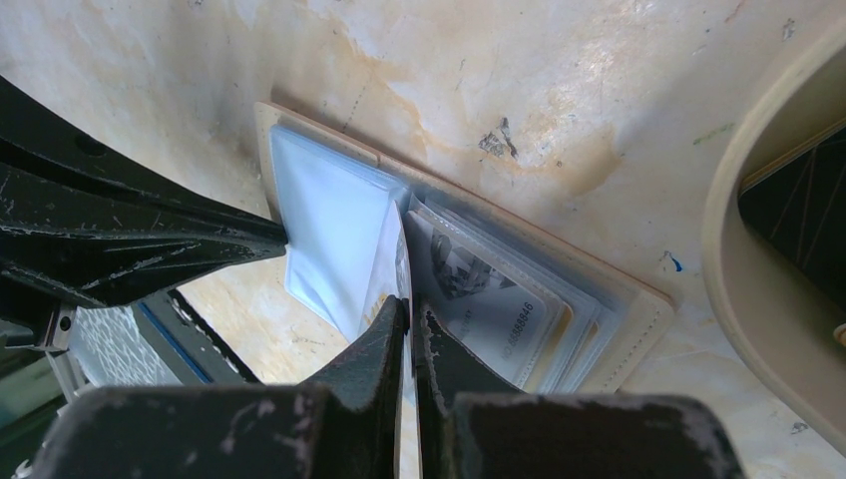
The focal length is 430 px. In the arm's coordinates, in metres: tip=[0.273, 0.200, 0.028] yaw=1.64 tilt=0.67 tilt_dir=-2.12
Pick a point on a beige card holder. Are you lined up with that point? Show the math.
Beige card holder: pixel (650, 313)
Spot straight below the gripper: (438, 277)
Offset right in the image ≈ 0.070 m
Offset up in the image ≈ 0.015 m (as if seen from straight overhead; perspective puts the point's pixel below the landing spot)
Image right, in the arm's axes = (cos(yaw), sin(yaw)) = (cos(1.64), sin(1.64)) = (-0.069, 0.998)
Image up, in the arm's axes = (-sin(yaw), cos(yaw)) = (-0.998, -0.069)
Move = offset right · image right + offset up · image up = 0.070 · (-0.069, 0.998) + 0.015 · (-0.998, -0.069) = (-0.020, 0.069) m
Target = tip + move = (0.273, 0.200) + (-0.020, 0.069) = (0.253, 0.269) m
Distance to move = √((-0.020)² + 0.069²) = 0.072 m
Lined up (within 0.02 m)? 0.072 ≥ 0.02, so no
